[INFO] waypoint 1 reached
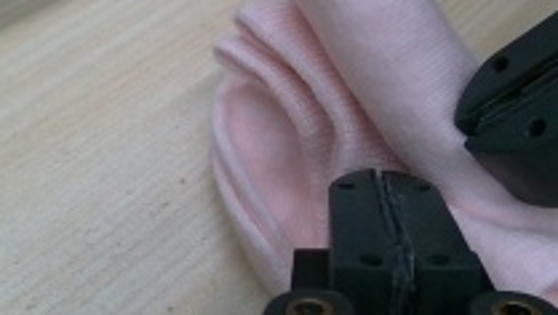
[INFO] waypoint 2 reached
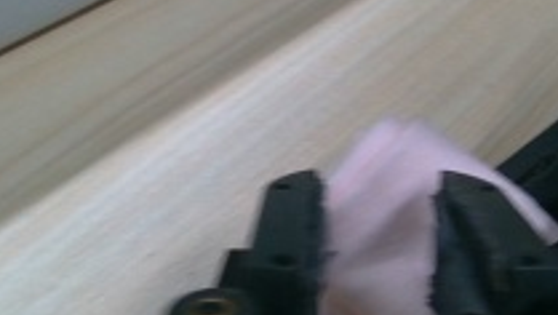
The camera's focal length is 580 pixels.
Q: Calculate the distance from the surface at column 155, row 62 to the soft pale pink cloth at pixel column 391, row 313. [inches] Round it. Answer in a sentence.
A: The Euclidean distance from the surface at column 155, row 62 to the soft pale pink cloth at pixel column 391, row 313 measures 4 inches.
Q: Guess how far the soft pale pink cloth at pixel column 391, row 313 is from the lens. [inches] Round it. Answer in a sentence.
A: The depth at the soft pale pink cloth at pixel column 391, row 313 is 4 inches.
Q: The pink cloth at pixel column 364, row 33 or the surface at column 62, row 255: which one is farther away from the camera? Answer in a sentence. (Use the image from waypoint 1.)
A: Seen from the camera, of the pink cloth at pixel column 364, row 33 and the surface at column 62, row 255 the further one is the surface at column 62, row 255.
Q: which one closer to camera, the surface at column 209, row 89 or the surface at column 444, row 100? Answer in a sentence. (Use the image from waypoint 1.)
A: Comparing the surface at column 209, row 89 and the surface at column 444, row 100, the smaller distance from the camera belongs to the surface at column 444, row 100.
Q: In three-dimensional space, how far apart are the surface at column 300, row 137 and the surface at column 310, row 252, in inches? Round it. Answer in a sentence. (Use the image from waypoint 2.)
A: Measured point to point, the surface at column 300, row 137 and the surface at column 310, row 252 are 3 inches apart.
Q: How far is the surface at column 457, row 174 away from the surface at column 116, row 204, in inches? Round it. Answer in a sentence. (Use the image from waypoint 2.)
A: The direct distance between the surface at column 457, row 174 and the surface at column 116, row 204 works out to 3 inches.
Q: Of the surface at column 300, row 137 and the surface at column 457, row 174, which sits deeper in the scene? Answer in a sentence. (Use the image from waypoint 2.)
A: Of the surface at column 300, row 137 and the surface at column 457, row 174, the one with the larger depth is the surface at column 300, row 137.
